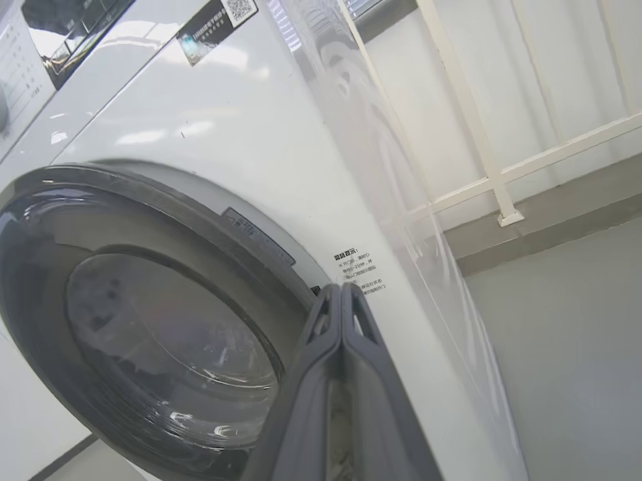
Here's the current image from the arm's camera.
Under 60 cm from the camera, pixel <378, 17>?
No
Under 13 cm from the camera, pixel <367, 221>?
No
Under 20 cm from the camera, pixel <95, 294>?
No
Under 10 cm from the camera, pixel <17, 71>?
No
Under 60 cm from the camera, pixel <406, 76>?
No
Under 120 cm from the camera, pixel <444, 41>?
Yes
